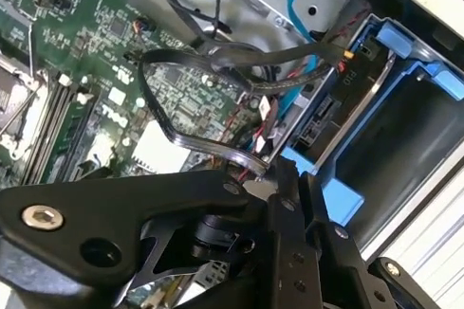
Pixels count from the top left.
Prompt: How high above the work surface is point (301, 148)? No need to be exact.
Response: 15 centimetres

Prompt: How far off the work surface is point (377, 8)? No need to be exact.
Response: 14 centimetres

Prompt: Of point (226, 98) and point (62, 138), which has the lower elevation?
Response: point (226, 98)

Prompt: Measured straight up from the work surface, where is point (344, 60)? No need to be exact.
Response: 15 centimetres

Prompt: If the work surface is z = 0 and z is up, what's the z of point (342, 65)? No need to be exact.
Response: 15 centimetres

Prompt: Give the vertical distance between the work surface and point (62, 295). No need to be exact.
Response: 29 centimetres

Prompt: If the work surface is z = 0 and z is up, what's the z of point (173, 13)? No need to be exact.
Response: 0 centimetres

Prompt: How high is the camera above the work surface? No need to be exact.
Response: 34 centimetres

